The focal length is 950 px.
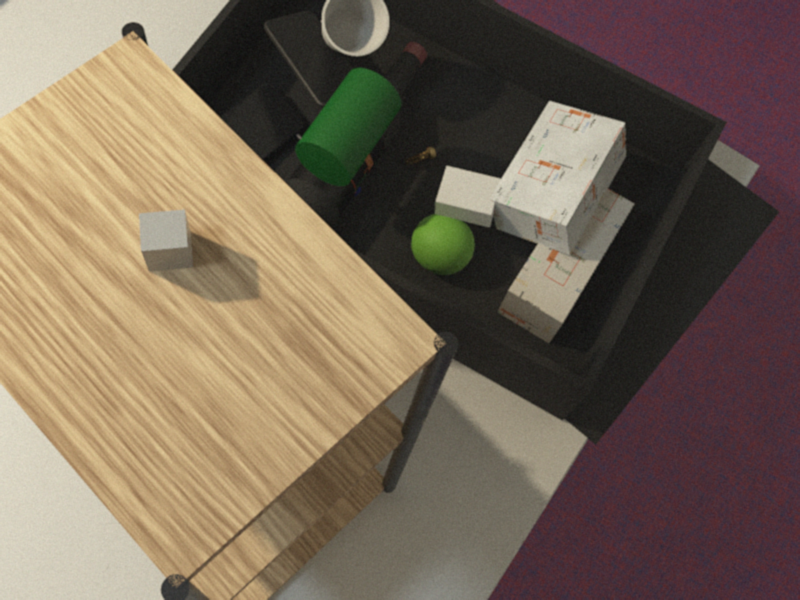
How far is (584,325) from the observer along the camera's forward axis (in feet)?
3.861

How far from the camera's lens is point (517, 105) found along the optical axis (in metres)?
1.289

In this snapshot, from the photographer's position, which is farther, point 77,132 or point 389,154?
point 389,154

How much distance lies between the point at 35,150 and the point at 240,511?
0.290 metres

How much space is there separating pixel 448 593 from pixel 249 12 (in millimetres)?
749

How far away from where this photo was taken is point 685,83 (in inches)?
91.09

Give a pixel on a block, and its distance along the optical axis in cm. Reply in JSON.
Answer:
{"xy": [165, 240], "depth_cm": 60.8}

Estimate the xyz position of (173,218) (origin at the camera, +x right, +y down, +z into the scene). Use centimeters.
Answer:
(-14.6, -5.2, 61.5)

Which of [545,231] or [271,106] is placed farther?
[271,106]

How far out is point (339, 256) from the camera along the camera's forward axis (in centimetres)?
65.1

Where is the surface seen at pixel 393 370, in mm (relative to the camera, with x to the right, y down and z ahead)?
(-4, 46, 624)

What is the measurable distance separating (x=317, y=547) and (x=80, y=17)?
77.3 cm

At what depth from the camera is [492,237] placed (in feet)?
3.972

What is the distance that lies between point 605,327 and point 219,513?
64.9 centimetres

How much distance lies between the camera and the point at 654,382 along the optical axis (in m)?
2.017

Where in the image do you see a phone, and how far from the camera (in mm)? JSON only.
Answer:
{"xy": [309, 54], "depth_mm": 1181}

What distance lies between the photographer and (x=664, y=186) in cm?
126.2

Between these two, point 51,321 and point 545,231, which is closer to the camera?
point 51,321

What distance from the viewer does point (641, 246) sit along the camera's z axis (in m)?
1.225
